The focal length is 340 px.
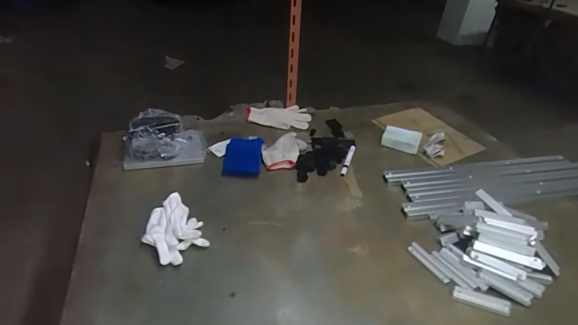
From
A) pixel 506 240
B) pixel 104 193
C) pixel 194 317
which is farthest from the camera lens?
pixel 104 193

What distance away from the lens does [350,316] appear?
61.9cm

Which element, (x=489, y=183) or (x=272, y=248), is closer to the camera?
(x=272, y=248)

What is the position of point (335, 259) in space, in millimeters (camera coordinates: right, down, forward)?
(98, 206, 726)

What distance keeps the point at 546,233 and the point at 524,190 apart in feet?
0.490

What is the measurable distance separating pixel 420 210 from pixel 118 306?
675 millimetres

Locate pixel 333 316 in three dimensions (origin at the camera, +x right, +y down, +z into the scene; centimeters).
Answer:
(8.2, 27.8, 62.0)

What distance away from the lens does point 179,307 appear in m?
0.605

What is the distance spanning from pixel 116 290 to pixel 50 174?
94.5 centimetres

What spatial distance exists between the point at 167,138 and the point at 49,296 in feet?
3.431

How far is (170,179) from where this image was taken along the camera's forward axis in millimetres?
894

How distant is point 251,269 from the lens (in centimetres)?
69.6

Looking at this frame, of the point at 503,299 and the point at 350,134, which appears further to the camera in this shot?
the point at 350,134

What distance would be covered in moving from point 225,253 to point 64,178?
0.926 m

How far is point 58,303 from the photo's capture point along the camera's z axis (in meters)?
1.419

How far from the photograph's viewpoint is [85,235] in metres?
0.715

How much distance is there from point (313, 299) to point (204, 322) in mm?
203

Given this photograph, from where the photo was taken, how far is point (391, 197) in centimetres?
87.4

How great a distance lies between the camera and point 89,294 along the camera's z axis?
60.0 cm

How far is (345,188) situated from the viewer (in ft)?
2.938

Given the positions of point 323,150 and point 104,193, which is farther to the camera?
point 323,150

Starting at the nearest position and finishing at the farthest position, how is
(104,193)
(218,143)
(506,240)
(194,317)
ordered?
(194,317) < (506,240) < (104,193) < (218,143)

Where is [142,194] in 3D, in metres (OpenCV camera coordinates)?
(-0.359, 0.079, 0.836)
